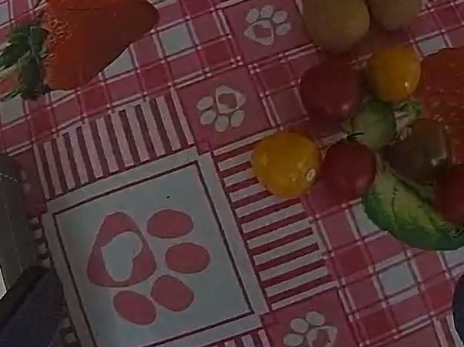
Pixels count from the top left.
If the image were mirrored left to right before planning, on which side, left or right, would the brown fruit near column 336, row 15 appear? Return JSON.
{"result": "left"}
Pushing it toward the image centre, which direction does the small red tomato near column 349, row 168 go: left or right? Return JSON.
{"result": "left"}
